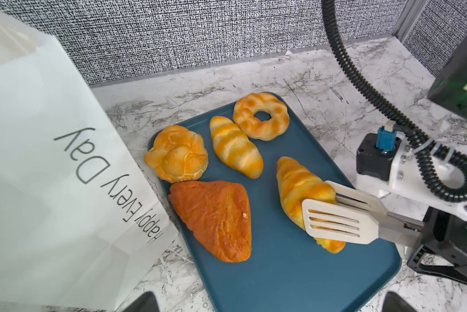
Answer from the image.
required jaw opening for the striped golden roll at x=235, y=147: 58 mm.
the tall white paper bag at x=19, y=176 ↔ the round knotted golden roll at x=177, y=154 distance: 213 mm.
the striped golden roll at x=235, y=147 max extent: 123 mm.
depth of the flat dark-teal tray at x=320, y=283: 317 mm.
camera range to the round knotted golden roll at x=177, y=154: 331 mm.
distance between the glossy golden-orange toy croissant at x=299, y=188 and the darker reddish-orange triangular toy pastry at x=214, y=219: 118 mm.
